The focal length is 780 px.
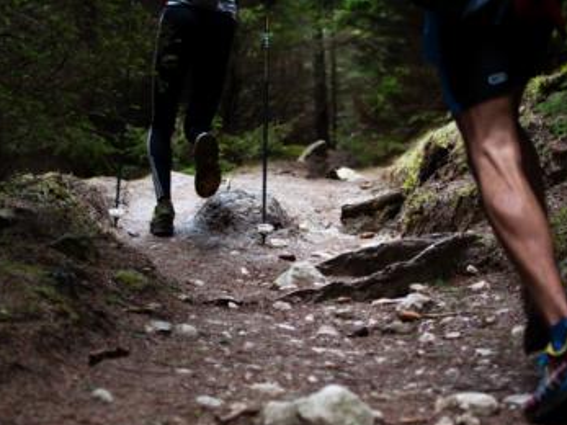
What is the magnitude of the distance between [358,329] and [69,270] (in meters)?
1.49

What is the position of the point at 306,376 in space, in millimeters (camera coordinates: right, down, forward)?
(97, 680, 3260)

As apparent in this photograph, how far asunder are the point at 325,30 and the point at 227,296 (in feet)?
49.2

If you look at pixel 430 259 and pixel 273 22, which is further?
pixel 273 22

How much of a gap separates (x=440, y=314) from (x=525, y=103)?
347 cm

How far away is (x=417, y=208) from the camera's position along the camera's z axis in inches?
287

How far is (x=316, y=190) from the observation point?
38.7ft

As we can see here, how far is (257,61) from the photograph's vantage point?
17752 millimetres

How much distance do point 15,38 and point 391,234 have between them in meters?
4.55

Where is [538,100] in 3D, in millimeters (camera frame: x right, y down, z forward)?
(2286, -1005, 6872)

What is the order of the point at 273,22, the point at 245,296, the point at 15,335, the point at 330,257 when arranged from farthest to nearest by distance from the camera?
the point at 273,22, the point at 330,257, the point at 245,296, the point at 15,335

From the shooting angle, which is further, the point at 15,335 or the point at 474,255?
the point at 474,255

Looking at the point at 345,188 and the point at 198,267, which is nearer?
the point at 198,267

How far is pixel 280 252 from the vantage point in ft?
22.5

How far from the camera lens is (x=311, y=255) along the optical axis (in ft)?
22.7

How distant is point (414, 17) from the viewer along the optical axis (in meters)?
15.0

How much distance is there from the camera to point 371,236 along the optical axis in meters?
7.83

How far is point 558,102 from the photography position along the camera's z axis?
482 centimetres

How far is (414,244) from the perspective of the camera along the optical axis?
5.63m

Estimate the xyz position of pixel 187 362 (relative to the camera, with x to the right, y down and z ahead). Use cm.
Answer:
(-41, 64, 339)

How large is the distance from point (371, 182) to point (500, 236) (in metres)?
10.5

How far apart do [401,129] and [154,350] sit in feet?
41.8

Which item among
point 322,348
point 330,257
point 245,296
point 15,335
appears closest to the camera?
point 15,335
